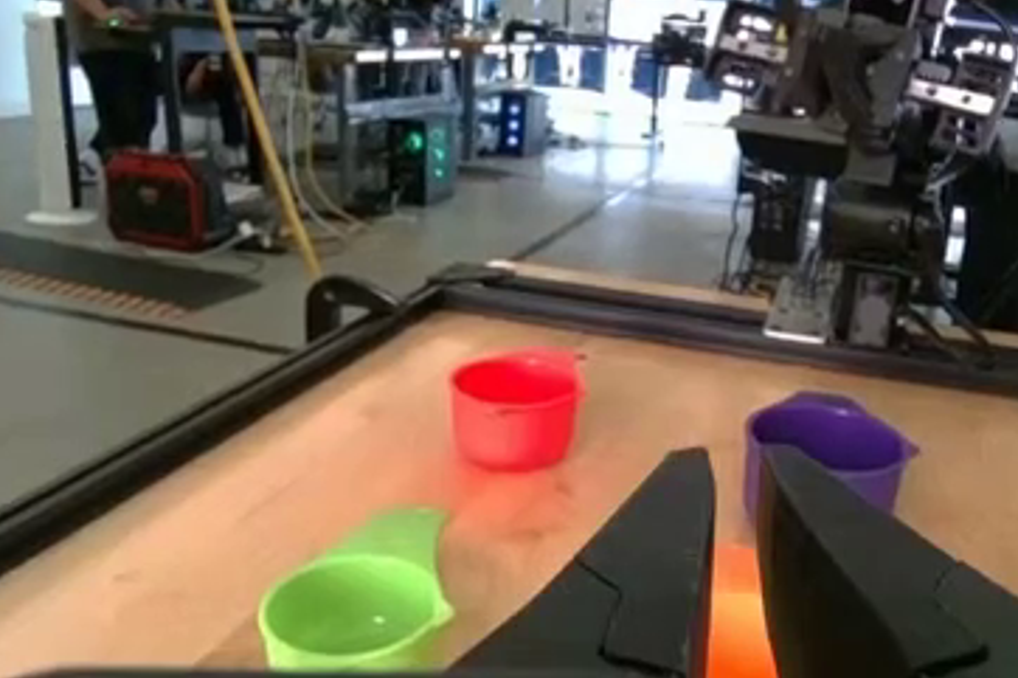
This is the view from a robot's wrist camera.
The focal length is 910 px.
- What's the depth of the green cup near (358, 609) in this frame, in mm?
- The camera is 371 mm from the green cup near (358, 609).
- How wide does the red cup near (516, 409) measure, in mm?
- About 72 mm across.
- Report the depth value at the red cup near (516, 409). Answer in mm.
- It's roughly 509 mm from the lens.
